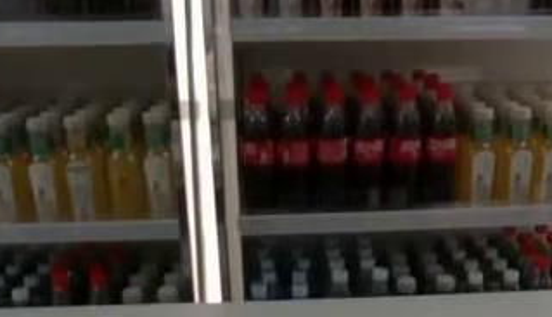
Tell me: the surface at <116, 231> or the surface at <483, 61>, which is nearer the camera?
The surface at <116, 231>.

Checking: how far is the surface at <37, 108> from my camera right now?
Approximately 1.24 m.

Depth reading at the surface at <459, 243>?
Estimated at 1.31 m.

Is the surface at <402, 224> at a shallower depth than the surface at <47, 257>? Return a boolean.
True

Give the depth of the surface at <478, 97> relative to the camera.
1.23 m from the camera.

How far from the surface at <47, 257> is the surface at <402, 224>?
Just about 0.81 m.

